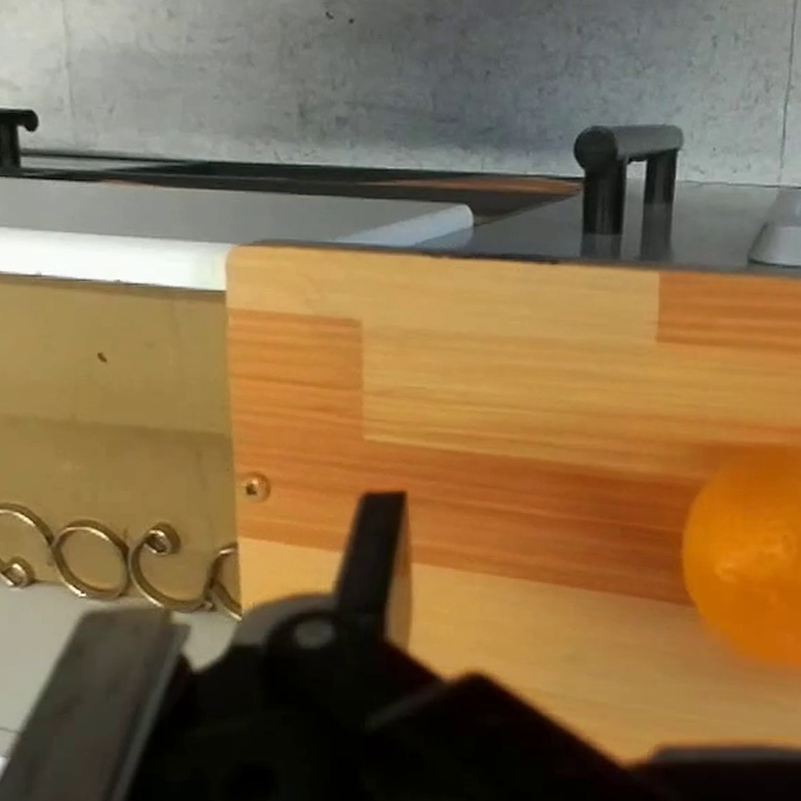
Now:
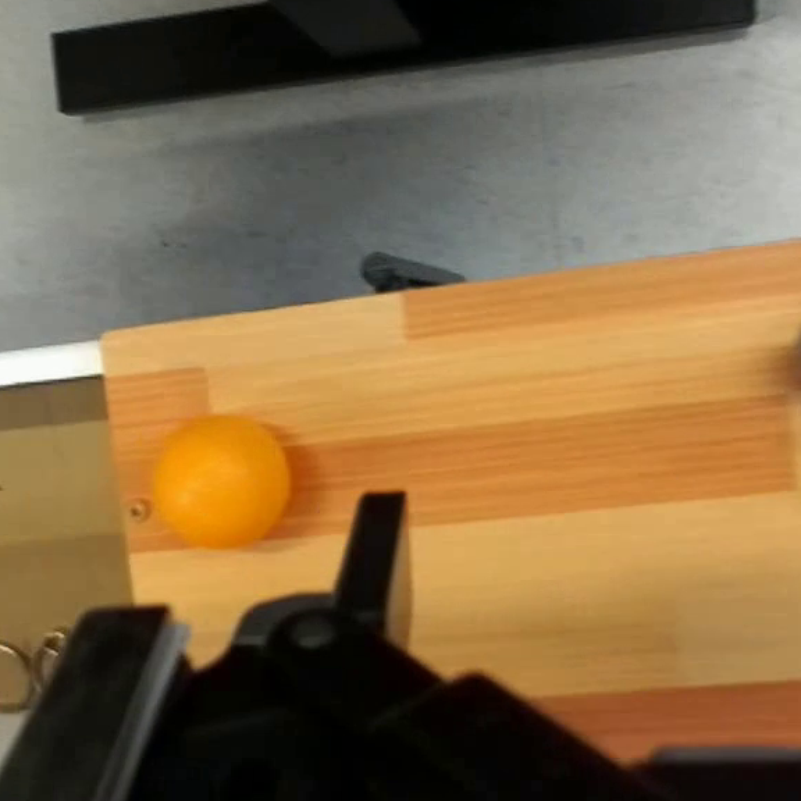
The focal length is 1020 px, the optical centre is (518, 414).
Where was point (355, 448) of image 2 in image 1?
[550, 470]
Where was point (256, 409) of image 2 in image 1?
[424, 391]
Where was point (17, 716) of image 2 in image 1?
[110, 605]
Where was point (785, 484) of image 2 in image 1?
out of view
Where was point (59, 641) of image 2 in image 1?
[160, 537]
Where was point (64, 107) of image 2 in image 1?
out of view
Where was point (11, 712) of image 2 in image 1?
[105, 598]
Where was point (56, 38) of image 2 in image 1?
out of view
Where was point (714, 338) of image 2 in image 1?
out of view
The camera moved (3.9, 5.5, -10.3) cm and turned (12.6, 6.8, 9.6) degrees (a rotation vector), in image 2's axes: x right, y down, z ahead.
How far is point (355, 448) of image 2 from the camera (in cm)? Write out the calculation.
Same point in image 1: (550, 470)
Lens distortion: small
Without the rotation = (550, 470) rotated by (-12.6, -6.8, -9.6) degrees = (456, 705)
Parallax in y = 705 - 448 = 257 px
Pixels from centre = 705 - 414 = 291 px
Depth = (focal length × move down - pixels from centre × move ahead) / parallax = (1020 × 5.5 - 291 × (-10.3)) / 257 = (5610 - (-2997.3)) / 257 = 8607.3 / 257 = 33.5 cm
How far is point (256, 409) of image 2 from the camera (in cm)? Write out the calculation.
Same point in image 1: (424, 391)
Lens distortion: small
Without the rotation = (424, 391) rotated by (-12.6, -6.8, -9.6) degrees = (313, 646)
Parallax in y = 646 - 409 = 237 px
Pixels from centre = 646 - 414 = 232 px
Depth = (focal length × move down - pixels from centre × move ahead) / parallax = (1020 × 5.5 - 232 × (-10.3)) / 237 = (5610 - (-2389.6)) / 237 = 7999.6 / 237 = 33.8 cm
